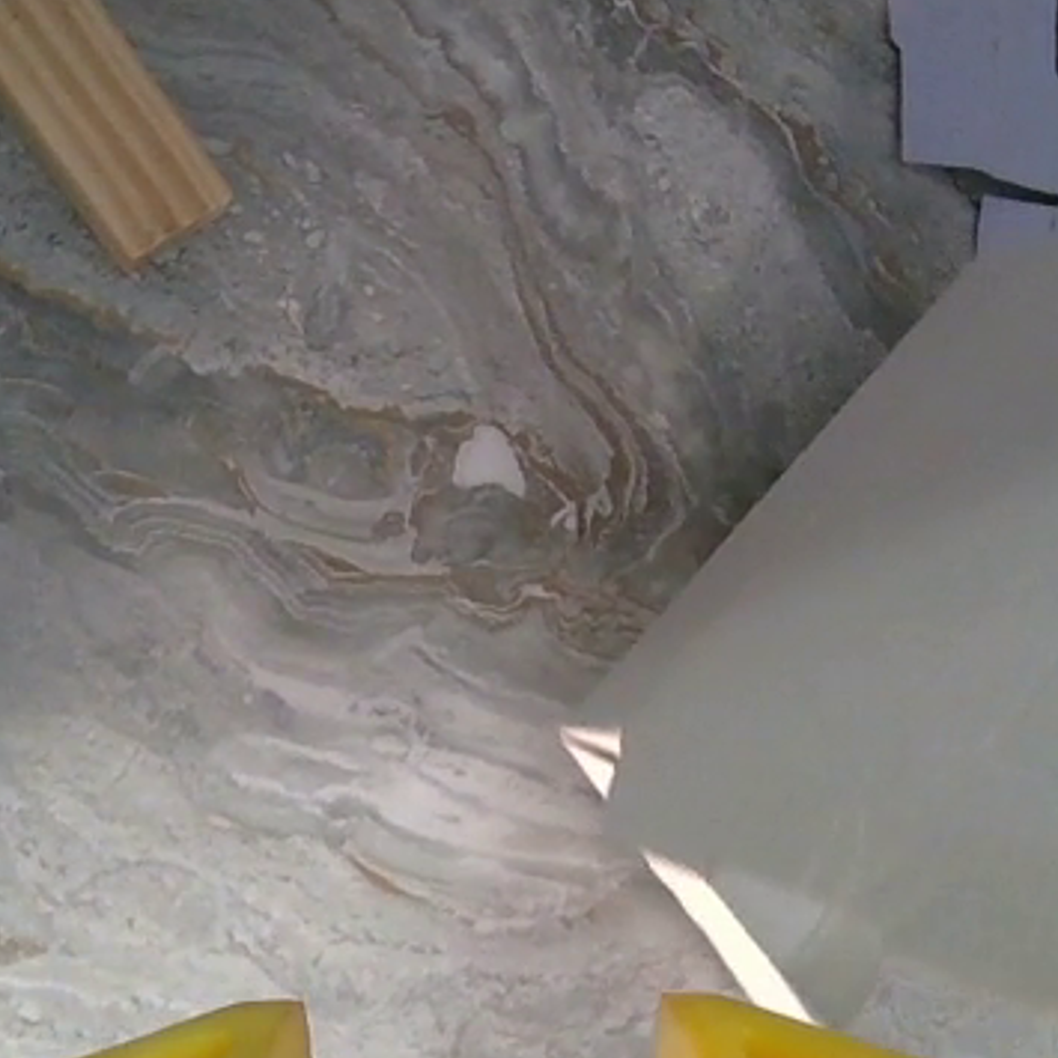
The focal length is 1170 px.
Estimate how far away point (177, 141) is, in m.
0.264
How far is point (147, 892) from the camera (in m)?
0.274
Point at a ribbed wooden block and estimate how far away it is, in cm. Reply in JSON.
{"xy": [99, 120], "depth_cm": 25.6}
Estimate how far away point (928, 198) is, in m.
0.386
